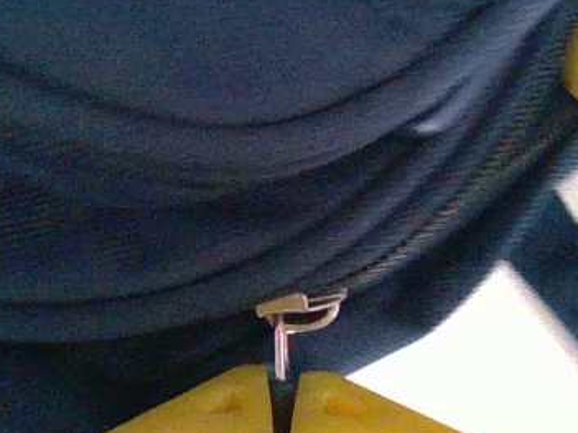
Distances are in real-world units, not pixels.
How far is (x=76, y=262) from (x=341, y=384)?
54mm

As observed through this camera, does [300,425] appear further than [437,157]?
No

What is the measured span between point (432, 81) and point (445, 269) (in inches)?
1.78

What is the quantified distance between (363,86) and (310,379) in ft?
0.166

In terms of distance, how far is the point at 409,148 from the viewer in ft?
0.404

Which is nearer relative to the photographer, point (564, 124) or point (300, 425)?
point (300, 425)

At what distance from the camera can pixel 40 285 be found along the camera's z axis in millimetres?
114

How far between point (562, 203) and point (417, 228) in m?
0.062

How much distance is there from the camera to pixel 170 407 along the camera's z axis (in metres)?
0.080

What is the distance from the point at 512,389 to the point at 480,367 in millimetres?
13

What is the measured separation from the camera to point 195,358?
0.125m

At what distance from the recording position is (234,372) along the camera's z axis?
9.1 centimetres

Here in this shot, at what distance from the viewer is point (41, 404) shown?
4.75 inches

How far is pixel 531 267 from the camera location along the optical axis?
0.169 m

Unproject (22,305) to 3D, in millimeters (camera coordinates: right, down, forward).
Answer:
(-47, 16, 115)

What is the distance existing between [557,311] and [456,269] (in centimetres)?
5.2

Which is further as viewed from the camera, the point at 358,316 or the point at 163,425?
the point at 358,316

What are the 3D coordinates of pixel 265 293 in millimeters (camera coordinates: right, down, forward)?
(-4, 14, 119)

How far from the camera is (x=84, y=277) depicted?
0.115 meters

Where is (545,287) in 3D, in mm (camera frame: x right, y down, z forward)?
(67, 18, 173)

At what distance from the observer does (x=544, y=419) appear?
18.7 centimetres
